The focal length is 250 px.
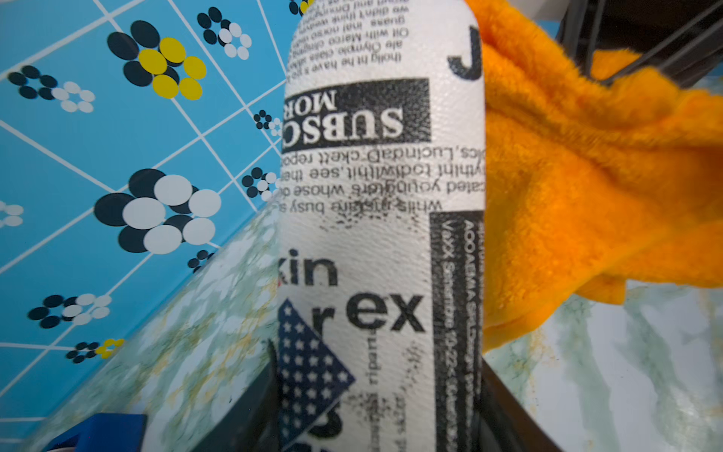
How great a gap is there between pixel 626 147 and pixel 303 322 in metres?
0.111

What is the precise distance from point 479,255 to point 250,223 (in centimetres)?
56.4

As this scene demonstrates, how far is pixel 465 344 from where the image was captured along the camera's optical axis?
0.065 meters

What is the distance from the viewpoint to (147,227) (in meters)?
0.464

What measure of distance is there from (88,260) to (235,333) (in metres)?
0.280

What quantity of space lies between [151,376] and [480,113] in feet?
1.896

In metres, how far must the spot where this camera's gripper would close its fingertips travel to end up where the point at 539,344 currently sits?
0.263

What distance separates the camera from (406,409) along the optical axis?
0.064 meters

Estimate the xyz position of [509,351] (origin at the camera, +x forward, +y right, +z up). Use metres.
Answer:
(0.276, 0.148, -0.142)

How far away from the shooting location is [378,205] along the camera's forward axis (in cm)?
6.6

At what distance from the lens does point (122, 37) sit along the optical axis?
1.208 feet

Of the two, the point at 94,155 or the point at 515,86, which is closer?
the point at 515,86

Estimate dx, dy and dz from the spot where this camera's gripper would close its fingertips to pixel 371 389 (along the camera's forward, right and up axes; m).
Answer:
(-0.031, -0.001, 0.008)

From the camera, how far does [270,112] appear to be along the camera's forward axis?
56.0 centimetres

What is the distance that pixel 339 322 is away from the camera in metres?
0.066

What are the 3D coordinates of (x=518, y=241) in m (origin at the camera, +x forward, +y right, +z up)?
(0.092, 0.052, -0.010)

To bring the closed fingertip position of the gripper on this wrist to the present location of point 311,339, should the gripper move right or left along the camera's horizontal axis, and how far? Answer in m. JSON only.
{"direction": "left", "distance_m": 0.017}

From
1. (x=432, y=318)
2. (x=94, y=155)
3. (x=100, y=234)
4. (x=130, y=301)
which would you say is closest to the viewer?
(x=432, y=318)

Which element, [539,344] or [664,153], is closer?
[664,153]

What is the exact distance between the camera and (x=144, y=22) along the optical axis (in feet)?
1.241

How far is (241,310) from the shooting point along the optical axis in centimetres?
42.1

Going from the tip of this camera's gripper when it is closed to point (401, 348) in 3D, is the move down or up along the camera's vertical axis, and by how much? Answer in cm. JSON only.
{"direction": "up", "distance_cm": 1.8}

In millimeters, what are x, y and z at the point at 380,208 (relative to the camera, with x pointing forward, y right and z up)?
(66, 2, 1)

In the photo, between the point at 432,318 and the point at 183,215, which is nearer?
the point at 432,318

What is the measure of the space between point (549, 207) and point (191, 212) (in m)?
0.602

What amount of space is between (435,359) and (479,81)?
7.4 centimetres

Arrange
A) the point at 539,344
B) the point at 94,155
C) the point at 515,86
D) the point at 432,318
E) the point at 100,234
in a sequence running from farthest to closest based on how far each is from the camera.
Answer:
1. the point at 100,234
2. the point at 94,155
3. the point at 539,344
4. the point at 515,86
5. the point at 432,318
